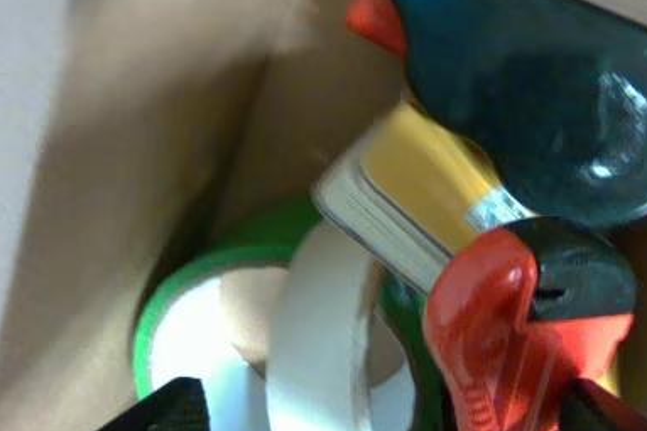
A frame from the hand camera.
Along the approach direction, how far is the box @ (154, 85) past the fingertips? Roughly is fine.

approx. 0.05 meters

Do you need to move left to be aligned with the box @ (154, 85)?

yes

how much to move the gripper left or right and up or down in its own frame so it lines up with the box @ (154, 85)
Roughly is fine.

left 0.05 meters, up 0.05 meters

